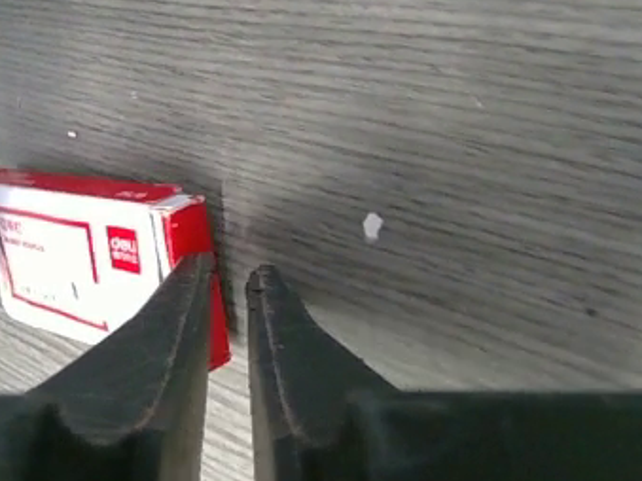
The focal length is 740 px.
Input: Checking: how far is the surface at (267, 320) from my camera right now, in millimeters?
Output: Roughly 110 millimeters
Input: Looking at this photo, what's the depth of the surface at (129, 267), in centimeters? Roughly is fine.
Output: Roughly 15 centimeters
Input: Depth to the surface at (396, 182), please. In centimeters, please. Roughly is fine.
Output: Roughly 13 centimeters
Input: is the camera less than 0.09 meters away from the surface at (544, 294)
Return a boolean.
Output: False
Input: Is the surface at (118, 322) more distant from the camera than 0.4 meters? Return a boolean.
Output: False
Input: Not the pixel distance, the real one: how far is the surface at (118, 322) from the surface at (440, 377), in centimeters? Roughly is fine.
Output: Roughly 7 centimeters
